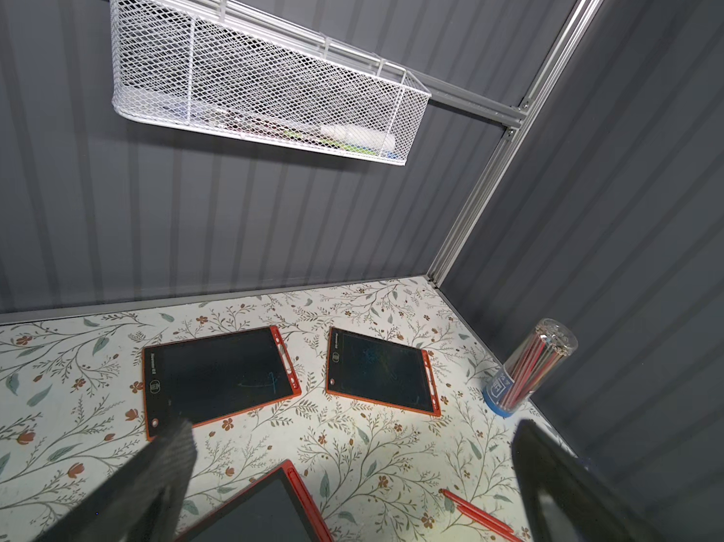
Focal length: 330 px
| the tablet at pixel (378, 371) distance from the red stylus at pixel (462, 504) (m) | 0.23 |
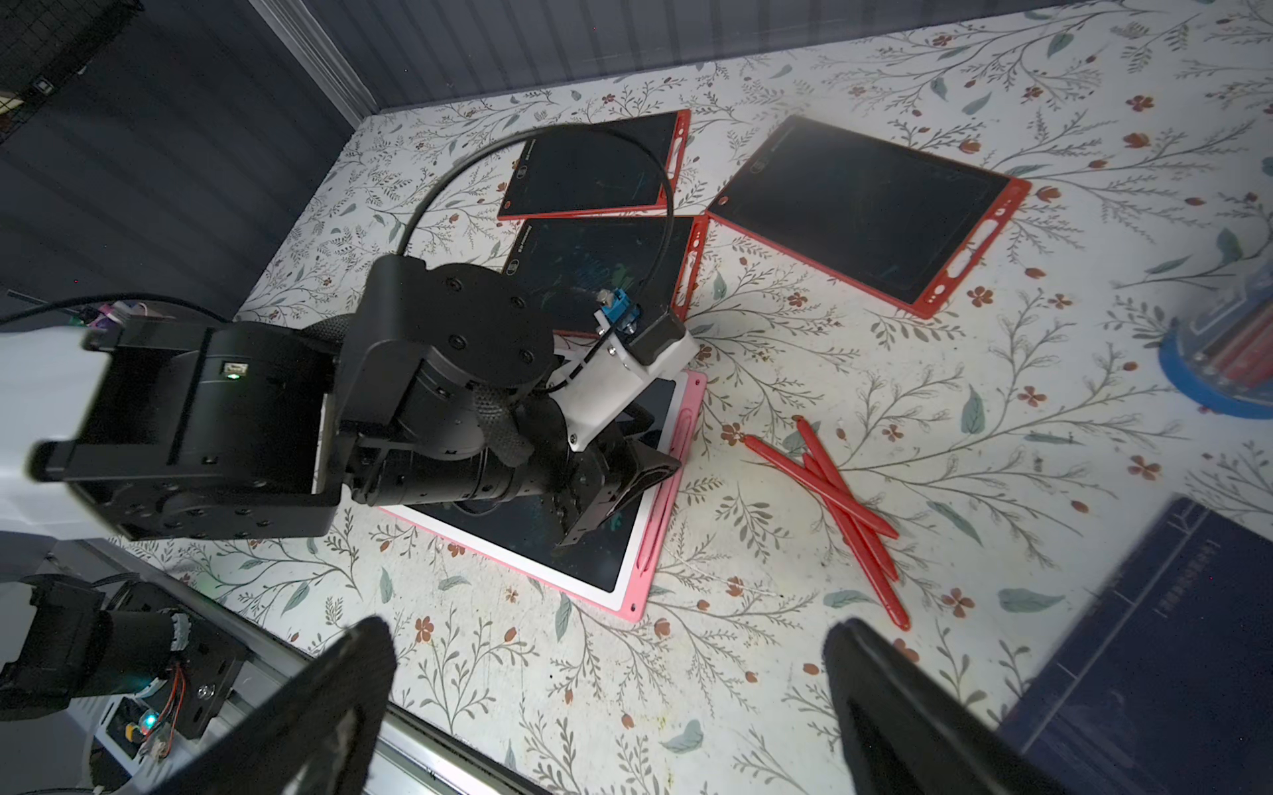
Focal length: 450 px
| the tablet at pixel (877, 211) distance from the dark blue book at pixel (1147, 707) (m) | 0.34 |
